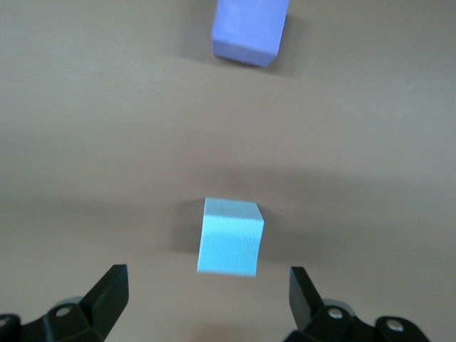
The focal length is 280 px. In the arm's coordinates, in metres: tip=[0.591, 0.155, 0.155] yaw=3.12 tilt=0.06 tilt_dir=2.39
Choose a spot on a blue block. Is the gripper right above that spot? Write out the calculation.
Blue block: at (229, 237)
Going straight down, the gripper lands at: (212, 218)
Offset right in the image ≈ 0.016 m
Offset up in the image ≈ -0.020 m
Image right, in the arm's axes = (cos(yaw), sin(yaw)) = (cos(3.12), sin(3.12)) = (-1.000, 0.022)
Image up, in the arm's axes = (-sin(yaw), cos(yaw)) = (-0.022, -1.000)
Move = offset right · image right + offset up · image up = 0.016 · (-1.000, 0.022) + (-0.020) · (-0.022, -1.000) = (-0.016, 0.020) m
Goal = tip + move = (0.591, 0.155) + (-0.016, 0.020) = (0.575, 0.175) m
Distance to move = √((-0.016)² + 0.020²) = 0.026 m
Lined up (within 0.02 m)? 0.026 ≥ 0.02, so no
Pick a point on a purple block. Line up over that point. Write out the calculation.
Purple block: at (249, 29)
Going straight down, the gripper lands at: (212, 218)
Offset right in the image ≈ 0.035 m
Offset up in the image ≈ 0.169 m
Image right, in the arm's axes = (cos(yaw), sin(yaw)) = (cos(3.12), sin(3.12)) = (-1.000, 0.022)
Image up, in the arm's axes = (-sin(yaw), cos(yaw)) = (-0.022, -1.000)
Move = offset right · image right + offset up · image up = 0.035 · (-1.000, 0.022) + 0.169 · (-0.022, -1.000) = (-0.039, -0.168) m
Goal = tip + move = (0.591, 0.155) + (-0.039, -0.168) = (0.552, -0.013) m
Distance to move = √((-0.039)² + (-0.168)²) = 0.172 m
Lined up already (within 0.02 m)? 0.172 ≥ 0.02, so no
